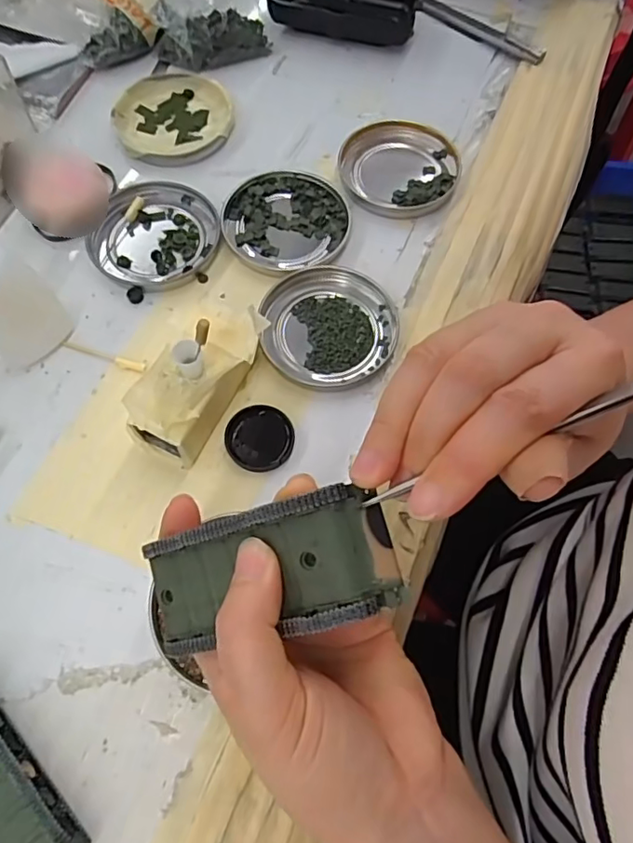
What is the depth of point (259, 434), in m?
0.29
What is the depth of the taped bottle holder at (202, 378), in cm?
29.1
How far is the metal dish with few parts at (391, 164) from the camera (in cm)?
37.5
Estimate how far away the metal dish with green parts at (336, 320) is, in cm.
32.2
